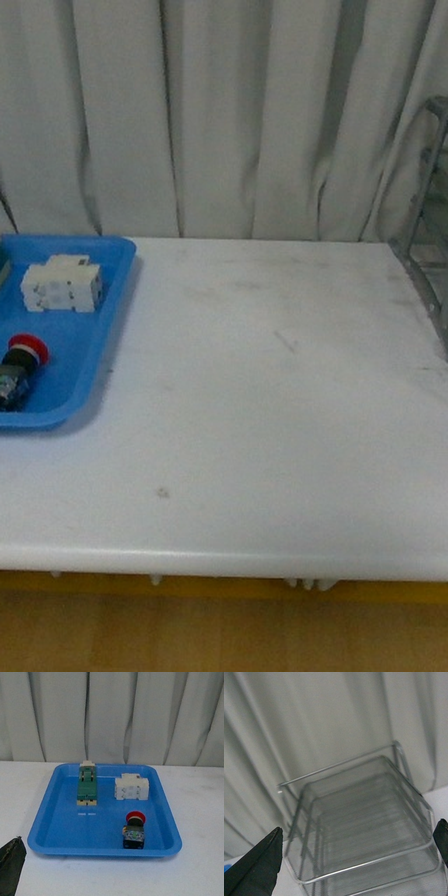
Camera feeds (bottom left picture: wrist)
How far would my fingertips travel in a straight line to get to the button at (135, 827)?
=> About 14.3in.
